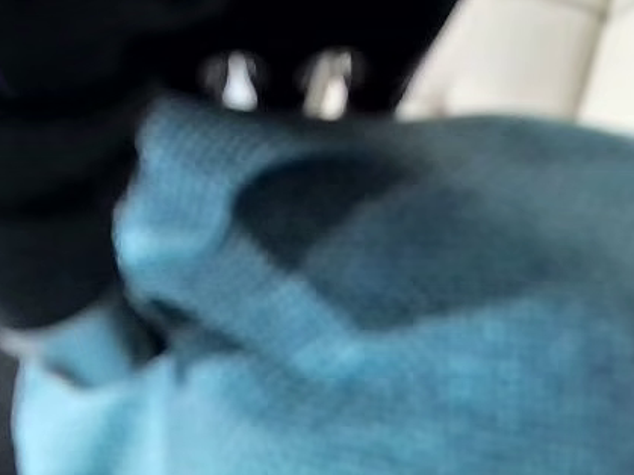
(1) Does the spot at pixel [416, 416] sit beyond the 10 cm mark from the camera?
Solution: no
(2) So how far away from us is the spot at pixel [324, 329] in this picture (cm)? Leave out the unit.
Solution: 7.5
(3) In this picture, how far from the camera is the spot at pixel [459, 195] (cm)? Leave out the unit.
Solution: 8.8
(4) Please tell me the depth of the spot at pixel [353, 111] as seen from the camera. [cm] Leave out the unit.
Solution: 9.3
(5) I'd like the distance from the camera to the spot at pixel [93, 256]. [cm] Leave out the unit.
Solution: 6.4
(6) In three-dimensional space, how far apart are the spot at pixel [353, 111] and the spot at pixel [454, 226] (cm)? Leave out the unit.
Solution: 2.8
(7) What's the depth of the spot at pixel [454, 226] in this frame (cm)? Leave out the unit.
Solution: 8.5
